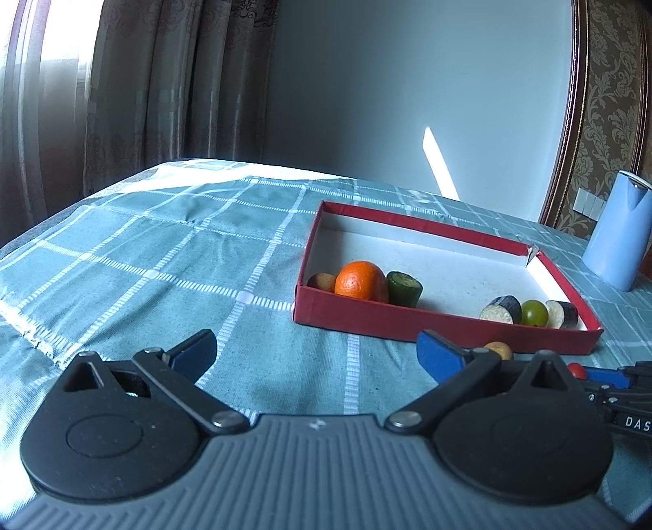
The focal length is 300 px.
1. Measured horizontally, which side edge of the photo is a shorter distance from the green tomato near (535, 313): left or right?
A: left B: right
B
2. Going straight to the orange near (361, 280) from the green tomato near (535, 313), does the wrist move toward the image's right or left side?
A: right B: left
B
